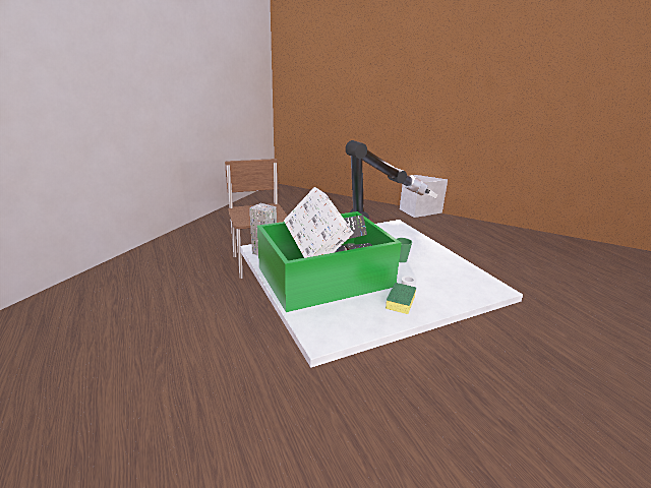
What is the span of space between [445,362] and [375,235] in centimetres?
130.7

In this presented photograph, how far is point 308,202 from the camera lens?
1252 millimetres

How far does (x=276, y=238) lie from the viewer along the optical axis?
1.399m

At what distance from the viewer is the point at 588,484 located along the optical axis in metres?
1.675

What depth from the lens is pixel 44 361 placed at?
2.231m

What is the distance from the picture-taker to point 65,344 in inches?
93.18

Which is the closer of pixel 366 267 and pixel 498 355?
pixel 366 267

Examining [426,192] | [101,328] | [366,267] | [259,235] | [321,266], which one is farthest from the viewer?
[101,328]

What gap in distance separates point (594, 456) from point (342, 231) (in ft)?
5.558

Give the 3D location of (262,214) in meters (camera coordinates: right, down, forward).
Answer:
(-0.229, -0.110, 1.427)

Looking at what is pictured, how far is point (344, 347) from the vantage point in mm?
1058

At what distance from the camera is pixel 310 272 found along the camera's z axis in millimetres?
1169

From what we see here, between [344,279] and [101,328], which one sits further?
[101,328]

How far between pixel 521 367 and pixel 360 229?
168.4 centimetres

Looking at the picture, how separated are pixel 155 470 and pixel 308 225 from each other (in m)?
1.316

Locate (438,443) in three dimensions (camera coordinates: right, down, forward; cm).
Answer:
(53.3, 93.9, 183.1)

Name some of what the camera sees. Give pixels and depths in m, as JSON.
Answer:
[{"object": "sponge", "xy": [401, 298], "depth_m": 1.214}, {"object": "box", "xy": [317, 225], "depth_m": 1.193}]

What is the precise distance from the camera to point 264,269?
4.448 feet
